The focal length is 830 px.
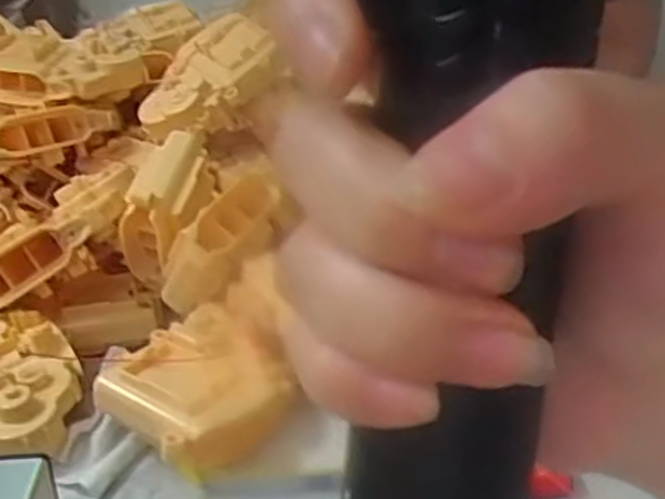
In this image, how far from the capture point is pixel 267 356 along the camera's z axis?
39.5 cm

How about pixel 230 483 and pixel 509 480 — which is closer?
pixel 509 480

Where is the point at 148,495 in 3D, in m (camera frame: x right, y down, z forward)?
(-0.080, 0.107, 0.361)

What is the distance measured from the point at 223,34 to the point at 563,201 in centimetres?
45.7

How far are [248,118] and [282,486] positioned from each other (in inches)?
10.35

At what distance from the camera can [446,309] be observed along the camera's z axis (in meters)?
0.132

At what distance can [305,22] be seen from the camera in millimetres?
139

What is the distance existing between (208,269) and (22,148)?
0.164m

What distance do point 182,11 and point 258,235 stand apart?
30.8 centimetres

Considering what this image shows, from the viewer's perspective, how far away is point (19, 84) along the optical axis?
0.516m

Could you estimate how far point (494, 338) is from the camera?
13.3 centimetres

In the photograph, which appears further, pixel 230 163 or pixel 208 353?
pixel 230 163

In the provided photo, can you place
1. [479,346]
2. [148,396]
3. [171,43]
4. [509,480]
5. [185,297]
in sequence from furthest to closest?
[171,43]
[185,297]
[148,396]
[509,480]
[479,346]

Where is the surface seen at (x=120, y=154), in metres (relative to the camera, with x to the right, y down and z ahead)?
(-0.134, -0.060, 0.522)

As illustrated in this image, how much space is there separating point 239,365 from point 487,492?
0.798 ft

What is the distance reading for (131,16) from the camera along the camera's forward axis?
0.660 m

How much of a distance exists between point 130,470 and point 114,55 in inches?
10.95

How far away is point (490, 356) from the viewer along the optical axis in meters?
0.133

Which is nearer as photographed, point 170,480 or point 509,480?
point 509,480

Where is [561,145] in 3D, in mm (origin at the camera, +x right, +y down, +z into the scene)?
(33, -15, 122)

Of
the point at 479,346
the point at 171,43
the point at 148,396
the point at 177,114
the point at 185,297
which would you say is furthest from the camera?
the point at 171,43

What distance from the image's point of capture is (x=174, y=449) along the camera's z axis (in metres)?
0.348

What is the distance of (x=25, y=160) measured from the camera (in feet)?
1.627
